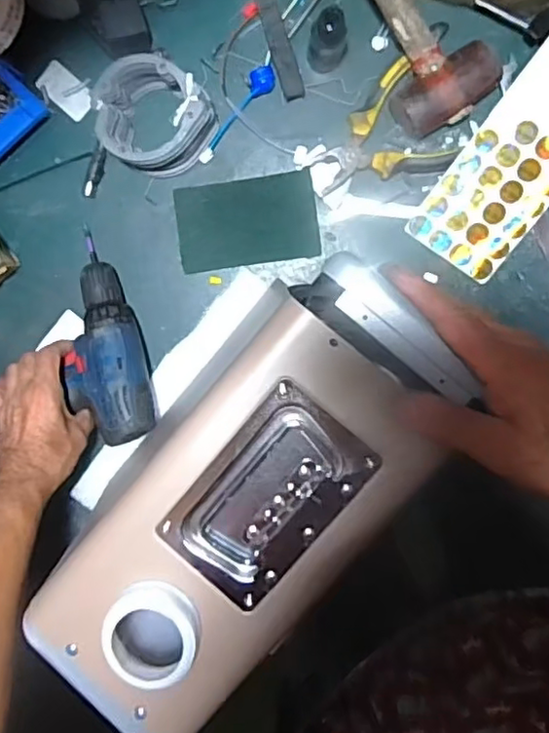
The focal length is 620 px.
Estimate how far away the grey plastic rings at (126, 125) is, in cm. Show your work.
Endpoints: (93, 112), (216, 113)
Real size ≈ 12.2 cm
Size in pixels = √((216 - 93)² + (113 - 112)²) = 123 px
Distance from the camera = focal length · real size / size in pixels = 620 · 12.2 / 123 = 61.5 cm
